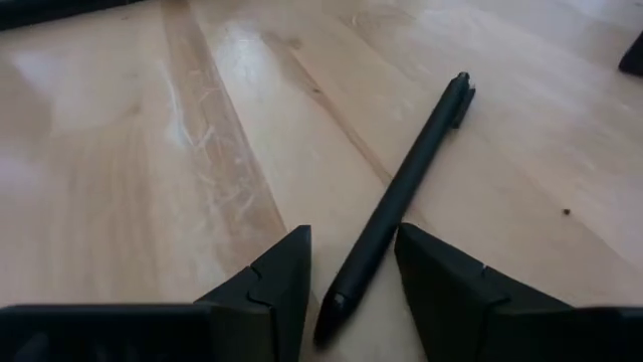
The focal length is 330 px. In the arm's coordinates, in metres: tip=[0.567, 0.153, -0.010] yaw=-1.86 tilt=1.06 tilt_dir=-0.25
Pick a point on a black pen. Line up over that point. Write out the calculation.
Black pen: at (403, 191)
Where the gripper would land: (354, 238)
Gap right in the image ≈ 0.017 m
Gap up in the image ≈ 0.010 m
Image right, in the arm's axes = (cos(yaw), sin(yaw)) = (cos(-1.86), sin(-1.86)) = (-0.285, -0.958)
Image up, in the arm's axes = (-sin(yaw), cos(yaw)) = (0.958, -0.285)
Move = gap right · image right + gap up · image up = 0.017 · (-0.285, -0.958) + 0.010 · (0.958, -0.285) = (0.005, -0.019) m
Target = tip + move = (0.567, 0.153) + (0.005, -0.019) = (0.572, 0.134) m
Length of the move = √(0.005² + (-0.019)²) = 0.01965 m
Lined up already (within 0.02 m)? 0.01965 < 0.02, so yes
